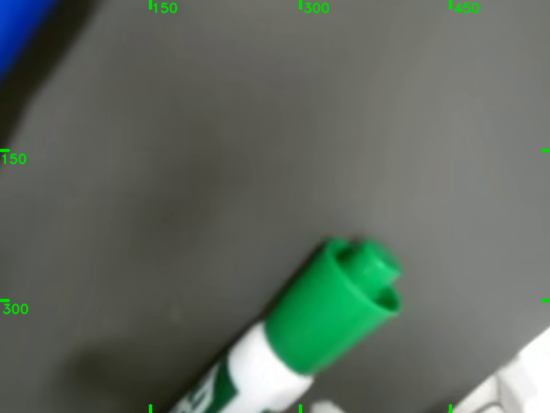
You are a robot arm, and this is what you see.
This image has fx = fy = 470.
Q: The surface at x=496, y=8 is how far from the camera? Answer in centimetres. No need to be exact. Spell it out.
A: Eight centimetres
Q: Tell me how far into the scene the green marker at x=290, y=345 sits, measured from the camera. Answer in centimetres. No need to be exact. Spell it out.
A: Ten centimetres
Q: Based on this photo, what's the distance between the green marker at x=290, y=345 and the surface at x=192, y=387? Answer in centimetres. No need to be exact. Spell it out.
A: Three centimetres
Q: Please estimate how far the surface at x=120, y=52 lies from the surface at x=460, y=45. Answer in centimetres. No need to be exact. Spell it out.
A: Six centimetres
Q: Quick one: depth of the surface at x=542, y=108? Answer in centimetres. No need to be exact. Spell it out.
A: Nine centimetres
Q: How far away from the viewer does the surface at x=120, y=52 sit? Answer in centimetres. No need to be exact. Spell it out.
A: Eight centimetres
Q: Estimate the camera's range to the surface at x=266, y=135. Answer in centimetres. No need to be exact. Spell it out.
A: Nine centimetres
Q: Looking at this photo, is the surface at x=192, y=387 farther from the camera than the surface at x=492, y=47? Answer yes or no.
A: Yes
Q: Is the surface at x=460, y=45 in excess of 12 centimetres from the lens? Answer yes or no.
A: No
